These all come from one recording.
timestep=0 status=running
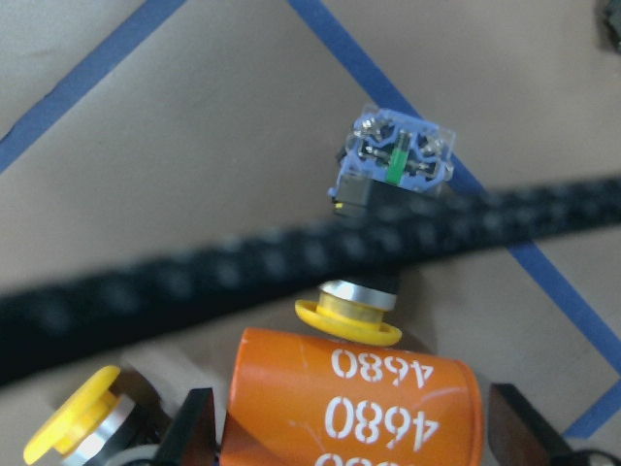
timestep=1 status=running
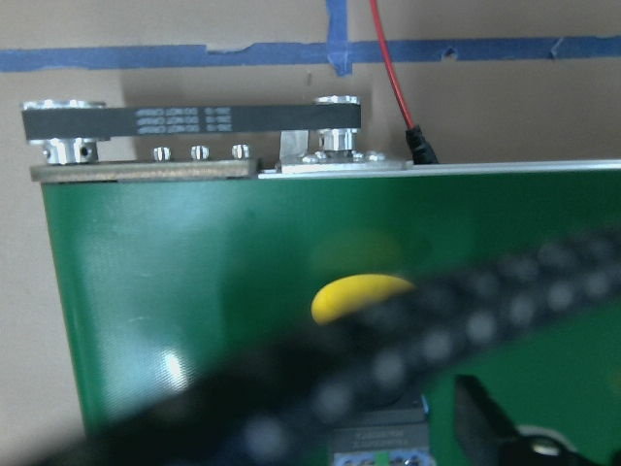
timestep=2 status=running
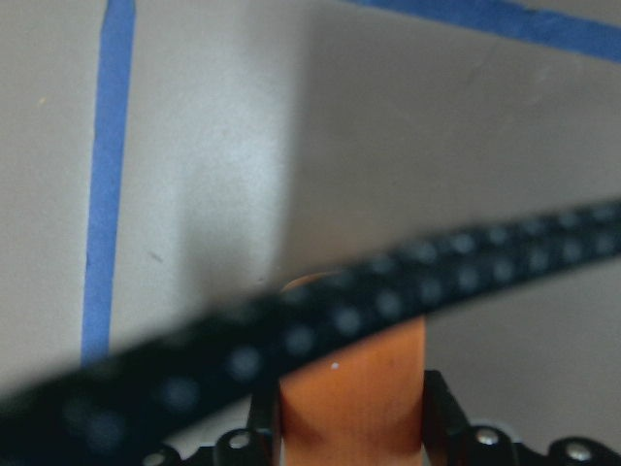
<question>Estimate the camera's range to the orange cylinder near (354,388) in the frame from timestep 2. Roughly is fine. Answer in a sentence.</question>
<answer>The range from the camera to the orange cylinder near (354,388) in the frame from timestep 2 is 13 centimetres.</answer>
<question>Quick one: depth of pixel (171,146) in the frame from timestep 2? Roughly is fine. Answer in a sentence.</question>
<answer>The distance between the lens and pixel (171,146) in the frame from timestep 2 is 15 centimetres.</answer>
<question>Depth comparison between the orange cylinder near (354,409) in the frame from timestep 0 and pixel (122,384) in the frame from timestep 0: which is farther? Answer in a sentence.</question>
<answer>Between pixel (122,384) in the frame from timestep 0 and the orange cylinder near (354,409) in the frame from timestep 0, the one that lies farther from the camera is pixel (122,384) in the frame from timestep 0.</answer>
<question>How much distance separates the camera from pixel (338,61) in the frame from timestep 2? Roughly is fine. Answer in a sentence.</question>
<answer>From where the picture was taken, pixel (338,61) in the frame from timestep 2 is about 14 centimetres away.</answer>
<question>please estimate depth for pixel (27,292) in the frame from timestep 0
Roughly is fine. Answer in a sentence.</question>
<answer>The estimated depth of pixel (27,292) in the frame from timestep 0 from the camera is 17 centimetres.</answer>
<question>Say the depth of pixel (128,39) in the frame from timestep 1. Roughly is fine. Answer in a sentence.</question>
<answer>From where the picture was taken, pixel (128,39) in the frame from timestep 1 is about 21 centimetres away.</answer>
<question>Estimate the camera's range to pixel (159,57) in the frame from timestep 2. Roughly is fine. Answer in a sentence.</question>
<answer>The picture puts pixel (159,57) in the frame from timestep 2 at a depth of 14 centimetres.</answer>
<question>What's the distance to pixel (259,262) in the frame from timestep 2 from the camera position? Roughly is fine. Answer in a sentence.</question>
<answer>Pixel (259,262) in the frame from timestep 2 is at a depth of 16 centimetres.</answer>
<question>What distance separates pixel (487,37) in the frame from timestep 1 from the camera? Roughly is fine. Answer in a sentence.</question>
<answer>The z-distance from the camera to pixel (487,37) in the frame from timestep 1 is 21 centimetres.</answer>
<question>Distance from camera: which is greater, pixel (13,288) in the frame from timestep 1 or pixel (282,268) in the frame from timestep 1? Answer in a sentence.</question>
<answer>Comparing how far pixel (13,288) in the frame from timestep 1 and pixel (282,268) in the frame from timestep 1 are from the camera, the farther is pixel (13,288) in the frame from timestep 1.</answer>
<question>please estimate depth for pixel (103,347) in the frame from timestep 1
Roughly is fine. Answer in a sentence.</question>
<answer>The camera is separated from pixel (103,347) in the frame from timestep 1 by 17 centimetres.</answer>
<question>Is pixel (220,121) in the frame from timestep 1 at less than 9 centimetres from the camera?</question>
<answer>No</answer>
